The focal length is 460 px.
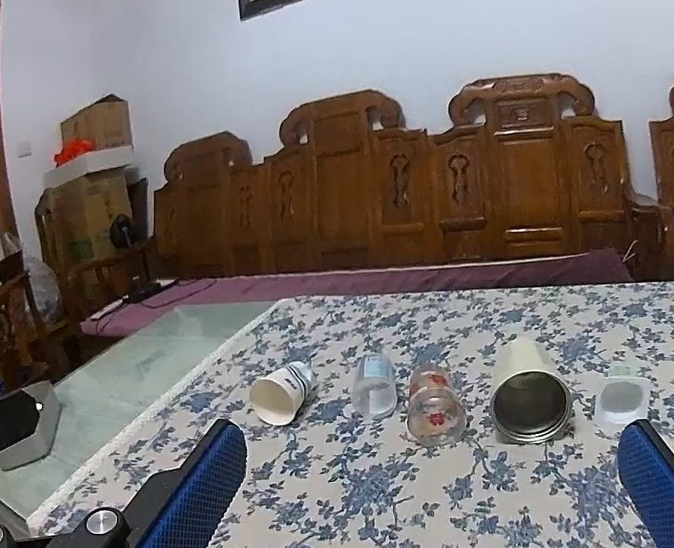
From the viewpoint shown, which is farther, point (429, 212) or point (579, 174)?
point (429, 212)

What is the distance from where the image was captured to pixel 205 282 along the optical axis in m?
2.003

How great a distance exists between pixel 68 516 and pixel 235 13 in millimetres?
2039

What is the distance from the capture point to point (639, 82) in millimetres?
1264

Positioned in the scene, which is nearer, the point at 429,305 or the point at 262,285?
the point at 429,305

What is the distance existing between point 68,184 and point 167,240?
1.999 feet

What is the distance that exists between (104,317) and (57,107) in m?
1.419

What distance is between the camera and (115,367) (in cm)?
92.7

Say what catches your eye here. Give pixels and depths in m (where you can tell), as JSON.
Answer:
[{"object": "clear plastic cup", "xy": [375, 388]}, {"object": "small frosted white cup", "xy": [621, 397], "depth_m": 0.423}, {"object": "white paper cup", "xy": [279, 396], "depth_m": 0.594}, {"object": "counter", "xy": [584, 541], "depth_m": 0.300}]

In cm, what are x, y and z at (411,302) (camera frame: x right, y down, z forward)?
(15.8, 6.0, 95.9)

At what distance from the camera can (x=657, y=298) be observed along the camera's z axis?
71.5 cm

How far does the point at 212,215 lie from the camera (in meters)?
2.073

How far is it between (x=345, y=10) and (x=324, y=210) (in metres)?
0.835

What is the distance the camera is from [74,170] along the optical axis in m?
1.959

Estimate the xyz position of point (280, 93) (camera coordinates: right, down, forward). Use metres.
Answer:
(-0.266, -0.768, 1.864)

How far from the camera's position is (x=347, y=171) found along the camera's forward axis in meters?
1.764

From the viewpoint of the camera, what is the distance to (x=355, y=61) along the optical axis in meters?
1.694
